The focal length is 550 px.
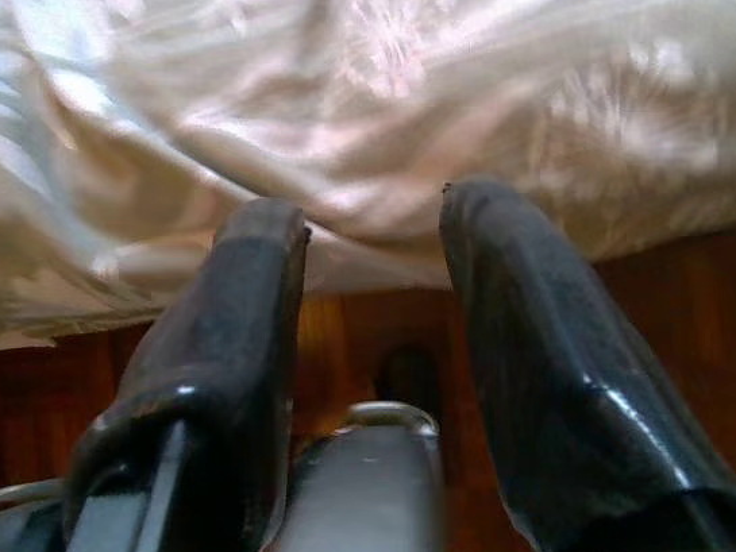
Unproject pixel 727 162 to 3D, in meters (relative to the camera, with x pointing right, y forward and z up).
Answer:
(0.182, 0.271, 0.058)

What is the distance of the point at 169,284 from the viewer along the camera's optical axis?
30.5 cm

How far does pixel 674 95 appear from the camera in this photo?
9.81 inches

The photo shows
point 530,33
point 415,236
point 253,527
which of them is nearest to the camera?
point 253,527

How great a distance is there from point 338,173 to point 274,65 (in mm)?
61

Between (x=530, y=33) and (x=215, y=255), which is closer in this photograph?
(x=215, y=255)

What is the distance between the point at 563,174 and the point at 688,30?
0.271 ft

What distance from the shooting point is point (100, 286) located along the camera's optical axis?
0.304 metres

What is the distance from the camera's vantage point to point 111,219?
0.926 ft

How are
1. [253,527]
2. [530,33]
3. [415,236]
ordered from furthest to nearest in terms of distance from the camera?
1. [415,236]
2. [530,33]
3. [253,527]

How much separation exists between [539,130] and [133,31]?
20.3 centimetres

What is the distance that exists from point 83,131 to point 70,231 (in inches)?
2.18

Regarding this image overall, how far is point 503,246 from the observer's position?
0.072m

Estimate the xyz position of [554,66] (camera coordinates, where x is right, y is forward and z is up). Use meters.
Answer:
(0.087, 0.247, 0.098)

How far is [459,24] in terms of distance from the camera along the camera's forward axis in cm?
24.8

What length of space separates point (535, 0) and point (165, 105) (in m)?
0.183

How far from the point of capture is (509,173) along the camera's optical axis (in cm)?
26.7

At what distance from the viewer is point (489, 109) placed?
0.832 feet

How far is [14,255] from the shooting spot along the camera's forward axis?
0.290 meters

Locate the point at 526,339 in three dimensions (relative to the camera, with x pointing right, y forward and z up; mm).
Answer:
(18, 64, -7)

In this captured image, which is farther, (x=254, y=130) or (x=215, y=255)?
(x=254, y=130)

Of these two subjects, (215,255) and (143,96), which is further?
(143,96)

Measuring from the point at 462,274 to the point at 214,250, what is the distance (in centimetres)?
3.9
